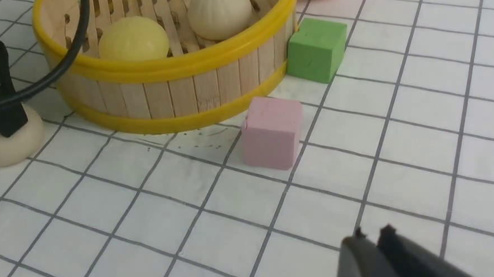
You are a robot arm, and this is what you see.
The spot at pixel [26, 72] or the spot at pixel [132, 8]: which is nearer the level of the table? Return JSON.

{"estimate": "spot at pixel [26, 72]"}

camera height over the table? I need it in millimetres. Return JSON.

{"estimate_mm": 274}

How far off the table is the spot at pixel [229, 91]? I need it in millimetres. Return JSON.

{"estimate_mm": 25}

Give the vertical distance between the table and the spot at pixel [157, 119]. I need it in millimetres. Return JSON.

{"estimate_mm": 15}

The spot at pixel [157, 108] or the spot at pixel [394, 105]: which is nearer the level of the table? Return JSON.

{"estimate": "spot at pixel [394, 105]"}

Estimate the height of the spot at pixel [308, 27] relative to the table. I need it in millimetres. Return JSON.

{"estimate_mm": 33}

